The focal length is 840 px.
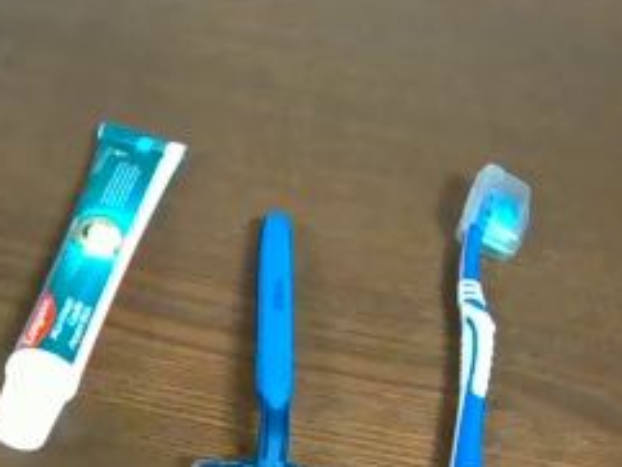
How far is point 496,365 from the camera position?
29.3 centimetres

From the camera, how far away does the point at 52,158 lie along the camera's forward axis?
0.319 metres

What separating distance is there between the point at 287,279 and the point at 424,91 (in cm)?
15.5

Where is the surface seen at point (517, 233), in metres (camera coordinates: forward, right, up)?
(0.333, 0.078, -0.001)

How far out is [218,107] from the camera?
14.25 inches

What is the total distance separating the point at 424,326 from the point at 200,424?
0.091 meters

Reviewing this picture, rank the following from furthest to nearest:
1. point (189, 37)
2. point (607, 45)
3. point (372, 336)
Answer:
point (607, 45) → point (189, 37) → point (372, 336)

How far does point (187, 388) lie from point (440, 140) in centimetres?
17.4

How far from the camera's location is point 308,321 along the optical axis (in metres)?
0.289

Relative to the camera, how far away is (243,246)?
1.010ft

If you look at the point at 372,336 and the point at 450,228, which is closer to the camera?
the point at 372,336

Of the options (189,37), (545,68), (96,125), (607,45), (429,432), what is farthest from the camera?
(607,45)

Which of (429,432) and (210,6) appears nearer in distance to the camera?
(429,432)

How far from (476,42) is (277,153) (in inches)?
5.76

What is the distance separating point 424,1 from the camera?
1.509 feet

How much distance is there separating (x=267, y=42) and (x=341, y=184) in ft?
0.322

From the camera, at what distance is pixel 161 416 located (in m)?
0.249

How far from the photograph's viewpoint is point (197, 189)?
32.4cm

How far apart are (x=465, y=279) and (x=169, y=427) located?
0.401ft

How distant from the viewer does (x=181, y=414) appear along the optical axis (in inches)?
9.91

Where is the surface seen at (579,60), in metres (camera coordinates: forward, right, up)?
(0.448, 0.133, 0.086)

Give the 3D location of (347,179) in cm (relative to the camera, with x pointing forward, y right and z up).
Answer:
(34.6, 1.3, 2.1)

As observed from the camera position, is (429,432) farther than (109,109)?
No
